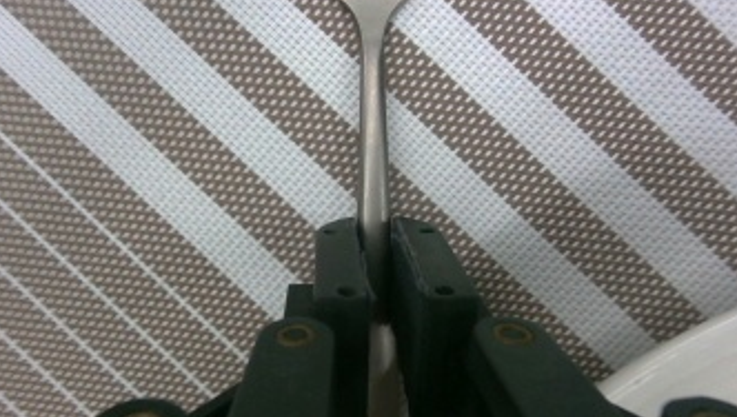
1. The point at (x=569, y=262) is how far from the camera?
approx. 0.121 metres
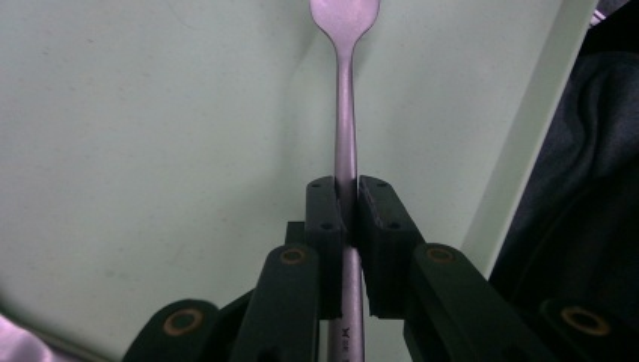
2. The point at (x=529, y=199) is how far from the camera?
approx. 0.213 metres
